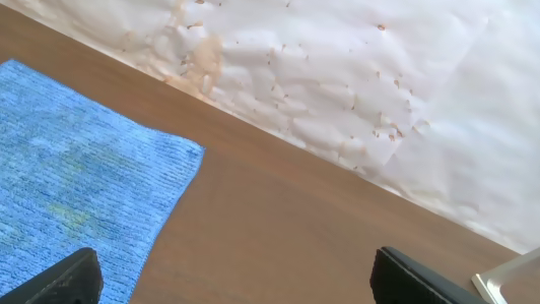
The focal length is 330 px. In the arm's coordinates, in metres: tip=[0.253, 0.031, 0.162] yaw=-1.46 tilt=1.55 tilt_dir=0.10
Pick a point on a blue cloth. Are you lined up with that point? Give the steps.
Blue cloth: pixel (23, 186)
Where the gripper would land if lowered straight down: below the picture
Offset right in the picture ≈ -0.141 m
Offset up in the picture ≈ 0.165 m
Picture right, in the arm's axes = (cos(yaw), sin(yaw)) = (cos(-1.46), sin(-1.46)) = (0.111, -0.994)
Picture up, in the arm's axes = (-sin(yaw), cos(yaw)) = (0.994, 0.111)
Move = offset right * picture right + offset up * picture up = -0.141 * (0.111, -0.994) + 0.165 * (0.994, 0.111) = (0.148, 0.158) m
Goal = tip + move = (0.253, 0.031) + (0.148, 0.158) = (0.401, 0.189) m
Length of the move = sqrt(0.148^2 + 0.158^2) = 0.216 m
Lined up (within 0.02 m)? 0.216 >= 0.02, so no
